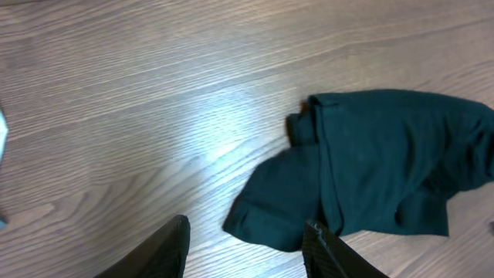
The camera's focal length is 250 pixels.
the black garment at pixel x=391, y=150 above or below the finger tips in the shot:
above
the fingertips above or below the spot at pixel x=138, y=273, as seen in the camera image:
above
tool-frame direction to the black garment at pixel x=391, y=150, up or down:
down
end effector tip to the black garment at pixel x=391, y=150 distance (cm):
37.8
